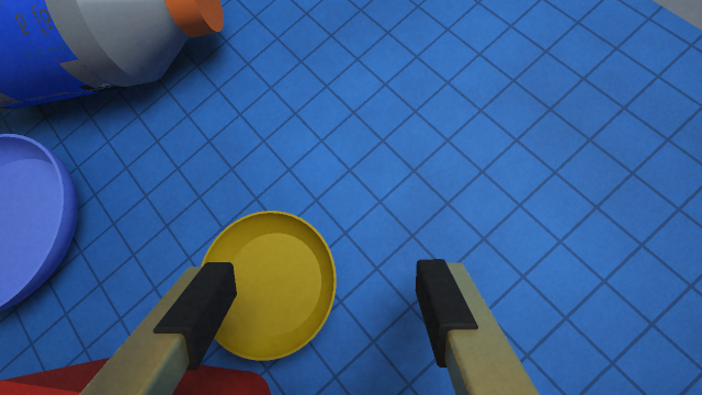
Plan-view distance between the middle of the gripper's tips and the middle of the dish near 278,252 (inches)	1.2
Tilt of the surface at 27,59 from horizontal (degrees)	63
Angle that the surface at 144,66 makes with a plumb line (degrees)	10
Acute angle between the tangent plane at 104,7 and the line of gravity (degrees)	40
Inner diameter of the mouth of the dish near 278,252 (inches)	2.3
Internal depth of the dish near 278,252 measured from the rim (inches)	0.4
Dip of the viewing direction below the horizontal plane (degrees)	73
